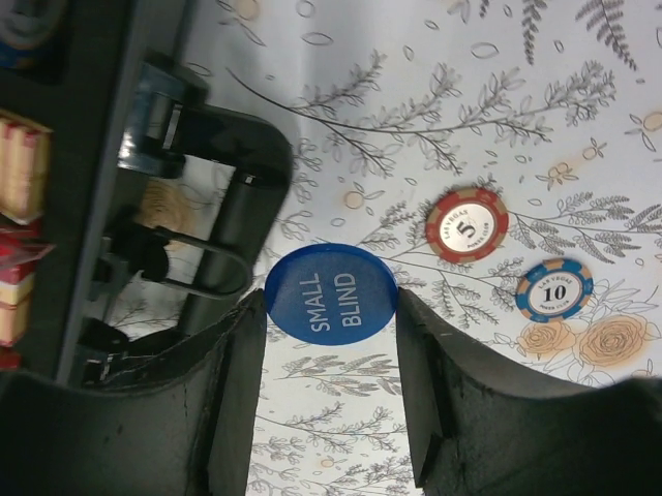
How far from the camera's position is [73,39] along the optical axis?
4.39 inches

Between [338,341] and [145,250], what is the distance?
84 mm

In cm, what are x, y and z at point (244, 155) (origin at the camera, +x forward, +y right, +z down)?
(15.3, -3.5, -3.5)

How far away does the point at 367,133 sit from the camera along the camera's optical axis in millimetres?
177

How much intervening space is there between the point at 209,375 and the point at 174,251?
14.3 centimetres

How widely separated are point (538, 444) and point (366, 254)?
94 mm

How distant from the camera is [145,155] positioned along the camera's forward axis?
5.21 inches

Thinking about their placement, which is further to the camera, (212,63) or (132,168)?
(212,63)

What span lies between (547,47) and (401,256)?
0.360 ft

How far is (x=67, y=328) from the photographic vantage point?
162 millimetres

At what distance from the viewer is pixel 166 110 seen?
12.7 cm

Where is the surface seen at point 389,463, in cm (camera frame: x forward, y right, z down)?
(28.9, 3.8, 15.4)

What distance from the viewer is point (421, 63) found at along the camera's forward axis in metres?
0.164

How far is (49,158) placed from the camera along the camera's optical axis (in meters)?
0.127

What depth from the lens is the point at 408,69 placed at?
0.165 meters

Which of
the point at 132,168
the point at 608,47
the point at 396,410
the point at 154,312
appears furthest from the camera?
the point at 396,410

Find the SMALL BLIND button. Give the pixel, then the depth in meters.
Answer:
[331,292], 0.144 meters

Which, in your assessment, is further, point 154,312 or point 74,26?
point 154,312
